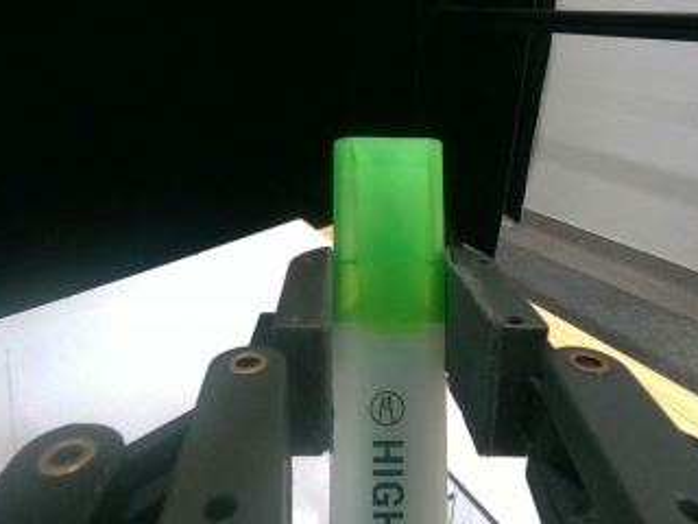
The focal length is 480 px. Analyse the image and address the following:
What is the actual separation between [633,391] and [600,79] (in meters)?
1.696

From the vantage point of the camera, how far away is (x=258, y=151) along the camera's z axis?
892 mm

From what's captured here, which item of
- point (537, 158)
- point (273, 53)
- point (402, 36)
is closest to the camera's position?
point (273, 53)

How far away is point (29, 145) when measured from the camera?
2.146 feet

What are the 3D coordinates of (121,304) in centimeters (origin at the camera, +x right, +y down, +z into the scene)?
(-19.8, 3.7, 41.0)

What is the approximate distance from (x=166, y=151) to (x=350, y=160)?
76.2 centimetres

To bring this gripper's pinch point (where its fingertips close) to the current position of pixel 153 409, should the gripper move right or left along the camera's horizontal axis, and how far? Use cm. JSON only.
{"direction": "left", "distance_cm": 13.7}

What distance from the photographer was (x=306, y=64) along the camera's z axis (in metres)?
0.894

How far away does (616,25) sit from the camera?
81.9 cm

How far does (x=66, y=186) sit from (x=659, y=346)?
144.3 cm

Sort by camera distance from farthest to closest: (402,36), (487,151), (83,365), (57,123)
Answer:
(487,151)
(402,36)
(57,123)
(83,365)

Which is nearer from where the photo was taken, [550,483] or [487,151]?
[550,483]

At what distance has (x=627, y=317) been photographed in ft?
4.583

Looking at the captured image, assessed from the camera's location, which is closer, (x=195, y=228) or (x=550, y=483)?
(x=550, y=483)

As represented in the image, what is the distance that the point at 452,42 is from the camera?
107.8 cm

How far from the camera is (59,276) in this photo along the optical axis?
0.745 m

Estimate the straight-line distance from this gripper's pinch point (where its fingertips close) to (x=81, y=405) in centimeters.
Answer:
29.1

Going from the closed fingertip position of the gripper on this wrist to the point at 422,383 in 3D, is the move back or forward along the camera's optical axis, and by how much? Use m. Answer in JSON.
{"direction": "back", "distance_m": 0.021}

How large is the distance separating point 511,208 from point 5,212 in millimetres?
1712

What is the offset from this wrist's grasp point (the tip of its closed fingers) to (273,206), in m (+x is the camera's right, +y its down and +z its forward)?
(-0.160, -0.119, 0.847)

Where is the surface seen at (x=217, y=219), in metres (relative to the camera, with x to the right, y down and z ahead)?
(-0.247, -0.080, 0.887)

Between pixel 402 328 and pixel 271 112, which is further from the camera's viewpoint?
pixel 271 112

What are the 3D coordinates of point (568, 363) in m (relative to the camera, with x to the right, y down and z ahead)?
(0.032, 0.015, 0.070)

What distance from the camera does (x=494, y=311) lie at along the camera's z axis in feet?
0.252

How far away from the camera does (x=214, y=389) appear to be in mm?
63

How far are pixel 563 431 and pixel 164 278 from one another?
0.430 metres

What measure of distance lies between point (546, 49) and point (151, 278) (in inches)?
62.39
